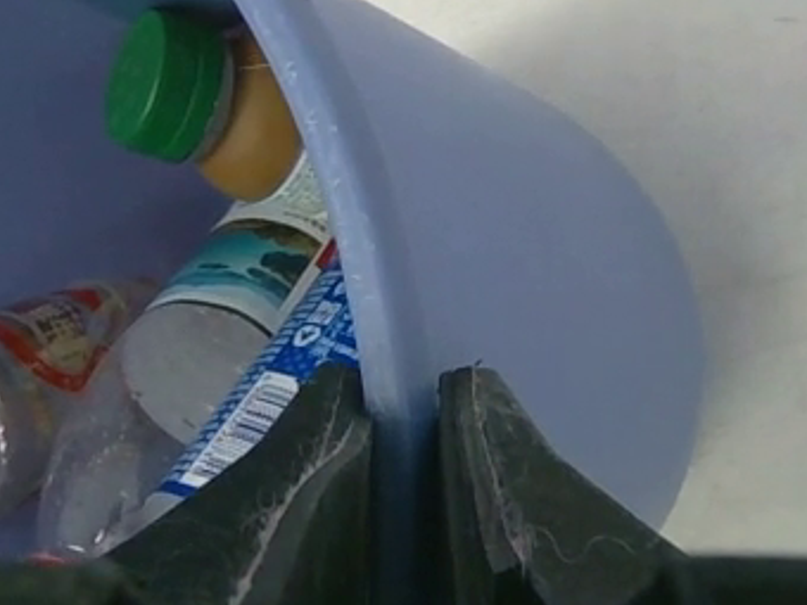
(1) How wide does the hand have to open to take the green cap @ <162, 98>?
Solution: ~3.2 centimeters
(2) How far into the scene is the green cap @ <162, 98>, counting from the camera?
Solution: ~29.1 centimeters
